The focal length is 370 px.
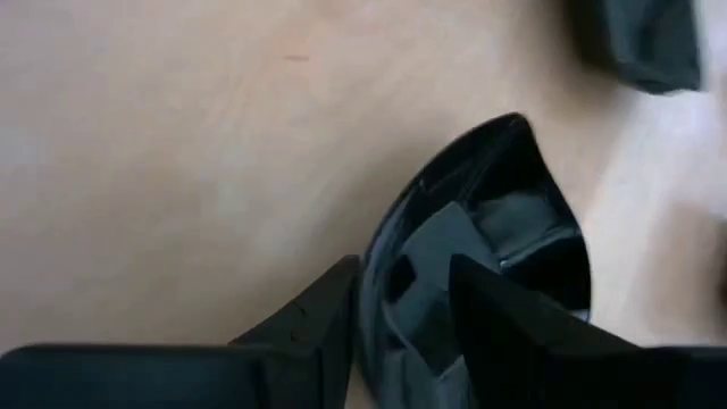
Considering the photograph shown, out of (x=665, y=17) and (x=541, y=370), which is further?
(x=665, y=17)

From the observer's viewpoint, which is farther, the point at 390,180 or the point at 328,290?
the point at 390,180

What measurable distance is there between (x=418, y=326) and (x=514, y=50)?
0.363 feet

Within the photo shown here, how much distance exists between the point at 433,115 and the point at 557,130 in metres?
0.07

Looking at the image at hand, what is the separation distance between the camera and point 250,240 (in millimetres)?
93

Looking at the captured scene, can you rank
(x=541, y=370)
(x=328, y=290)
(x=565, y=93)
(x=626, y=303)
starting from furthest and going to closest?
(x=626, y=303) → (x=565, y=93) → (x=328, y=290) → (x=541, y=370)

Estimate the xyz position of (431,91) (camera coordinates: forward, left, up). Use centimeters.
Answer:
(12.1, -2.2, 3.8)

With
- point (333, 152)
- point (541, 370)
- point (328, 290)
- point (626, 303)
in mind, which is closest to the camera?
point (541, 370)

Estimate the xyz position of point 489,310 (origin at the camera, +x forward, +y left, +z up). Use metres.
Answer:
(0.078, -0.026, -0.022)

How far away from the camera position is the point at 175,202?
8.5 cm

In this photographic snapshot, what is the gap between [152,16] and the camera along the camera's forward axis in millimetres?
83

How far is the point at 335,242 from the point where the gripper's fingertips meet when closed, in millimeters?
21

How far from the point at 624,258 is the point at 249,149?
0.18 m

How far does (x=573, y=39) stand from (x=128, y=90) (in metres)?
0.17

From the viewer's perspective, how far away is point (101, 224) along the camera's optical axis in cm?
7.8

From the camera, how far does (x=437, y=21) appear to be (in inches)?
4.85

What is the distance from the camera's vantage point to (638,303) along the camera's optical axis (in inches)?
7.17

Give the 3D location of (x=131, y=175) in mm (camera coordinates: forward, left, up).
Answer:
(80, 52, 7)

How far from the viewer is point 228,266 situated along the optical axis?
0.296 ft

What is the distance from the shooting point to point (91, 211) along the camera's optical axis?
3.03 inches

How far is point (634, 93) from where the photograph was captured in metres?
0.18

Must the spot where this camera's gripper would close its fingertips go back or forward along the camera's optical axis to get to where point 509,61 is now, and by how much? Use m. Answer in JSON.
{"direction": "forward", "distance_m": 0.031}

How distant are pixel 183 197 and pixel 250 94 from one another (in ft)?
0.10

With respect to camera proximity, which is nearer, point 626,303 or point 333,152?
point 333,152

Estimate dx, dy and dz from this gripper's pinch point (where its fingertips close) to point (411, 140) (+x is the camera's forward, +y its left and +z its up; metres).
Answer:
(0.008, -0.004, 0.040)

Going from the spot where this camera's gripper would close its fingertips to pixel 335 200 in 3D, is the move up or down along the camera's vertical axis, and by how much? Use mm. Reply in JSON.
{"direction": "up", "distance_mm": 20}

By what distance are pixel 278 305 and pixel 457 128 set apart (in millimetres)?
82
